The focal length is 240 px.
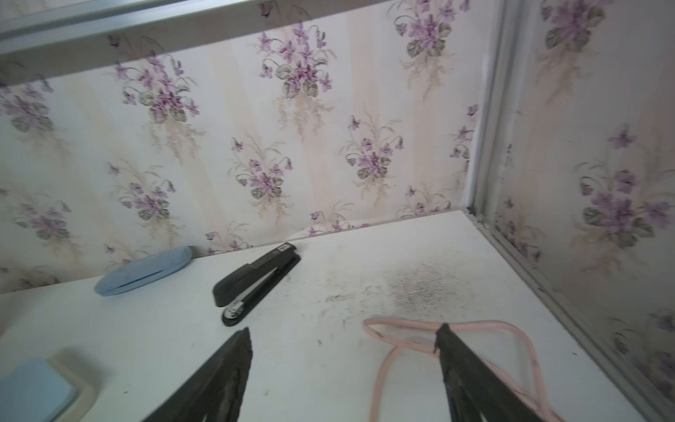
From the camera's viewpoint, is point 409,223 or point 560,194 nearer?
point 560,194

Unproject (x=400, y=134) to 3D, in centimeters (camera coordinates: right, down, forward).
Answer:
(11.6, -13.3, 45.1)

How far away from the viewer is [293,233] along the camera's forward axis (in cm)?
53.3

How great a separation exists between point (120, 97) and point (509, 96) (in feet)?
2.114

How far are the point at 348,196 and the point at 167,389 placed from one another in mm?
393

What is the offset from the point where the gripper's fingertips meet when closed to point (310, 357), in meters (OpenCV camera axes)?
(-0.038, 0.125, 0.206)

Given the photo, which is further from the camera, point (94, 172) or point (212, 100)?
point (94, 172)

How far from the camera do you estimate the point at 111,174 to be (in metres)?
0.444

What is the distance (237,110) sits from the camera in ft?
1.348

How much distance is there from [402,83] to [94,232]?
2.203 ft

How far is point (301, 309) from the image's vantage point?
36.0 centimetres

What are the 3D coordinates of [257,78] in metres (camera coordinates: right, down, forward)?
(-0.136, -0.202, 0.391)

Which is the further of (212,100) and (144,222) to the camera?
(144,222)

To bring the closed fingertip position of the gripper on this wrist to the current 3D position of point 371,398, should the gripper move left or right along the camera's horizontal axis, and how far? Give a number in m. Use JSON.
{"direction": "right", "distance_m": 0.033}

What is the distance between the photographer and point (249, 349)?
0.099 meters

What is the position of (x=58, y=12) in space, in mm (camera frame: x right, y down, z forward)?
(-354, -231, 298)

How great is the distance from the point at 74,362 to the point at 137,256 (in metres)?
0.217

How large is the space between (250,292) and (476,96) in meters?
0.502

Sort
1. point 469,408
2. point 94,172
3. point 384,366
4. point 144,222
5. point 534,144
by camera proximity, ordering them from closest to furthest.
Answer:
point 469,408 < point 384,366 < point 534,144 < point 94,172 < point 144,222

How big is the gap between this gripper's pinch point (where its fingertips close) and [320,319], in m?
0.266

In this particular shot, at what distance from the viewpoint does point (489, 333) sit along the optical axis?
0.947 feet

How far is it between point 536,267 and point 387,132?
1.110ft

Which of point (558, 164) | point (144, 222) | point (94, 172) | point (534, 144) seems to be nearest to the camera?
point (558, 164)

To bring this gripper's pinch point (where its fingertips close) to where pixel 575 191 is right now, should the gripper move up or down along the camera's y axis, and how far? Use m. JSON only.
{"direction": "up", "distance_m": 0.074}

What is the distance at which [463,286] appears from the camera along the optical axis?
34.8cm

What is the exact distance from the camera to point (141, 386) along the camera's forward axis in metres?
0.304

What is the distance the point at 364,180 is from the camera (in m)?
0.490
